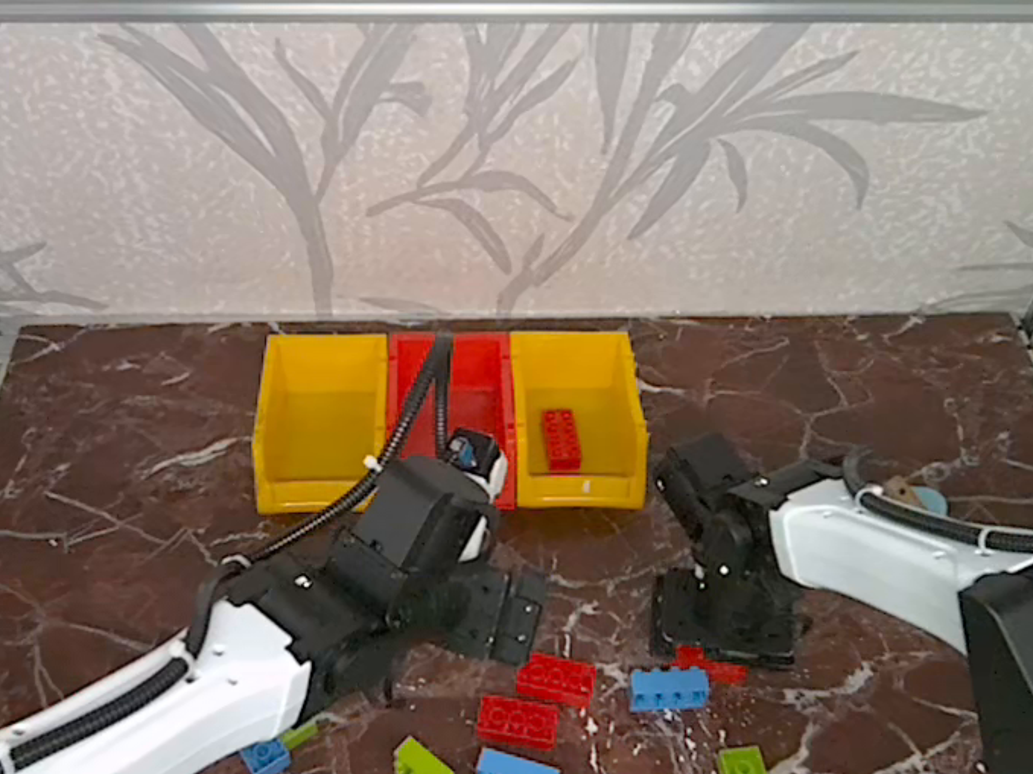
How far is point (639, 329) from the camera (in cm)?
123.5
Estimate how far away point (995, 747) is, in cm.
55.5
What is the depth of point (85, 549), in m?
1.05
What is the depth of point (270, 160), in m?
1.11
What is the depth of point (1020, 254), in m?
1.21
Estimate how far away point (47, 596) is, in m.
1.02
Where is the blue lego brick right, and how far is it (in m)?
(674, 688), 0.935 m
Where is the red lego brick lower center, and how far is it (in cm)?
(528, 724), 91.8 cm
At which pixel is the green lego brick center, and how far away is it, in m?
(413, 762), 0.889 m
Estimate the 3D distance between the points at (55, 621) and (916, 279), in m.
0.96
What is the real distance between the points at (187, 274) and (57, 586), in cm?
37.8
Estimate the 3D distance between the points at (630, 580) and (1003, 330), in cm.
54.8
